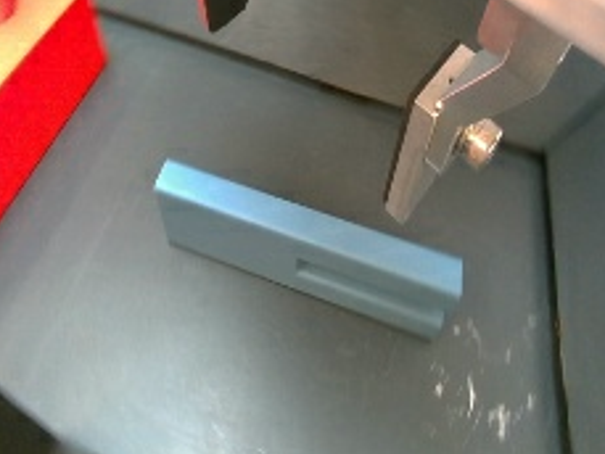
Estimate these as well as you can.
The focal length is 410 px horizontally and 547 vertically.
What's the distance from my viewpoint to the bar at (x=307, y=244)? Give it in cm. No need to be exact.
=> 19
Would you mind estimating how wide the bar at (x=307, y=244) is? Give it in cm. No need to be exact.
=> 4
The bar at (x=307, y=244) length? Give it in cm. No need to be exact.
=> 15
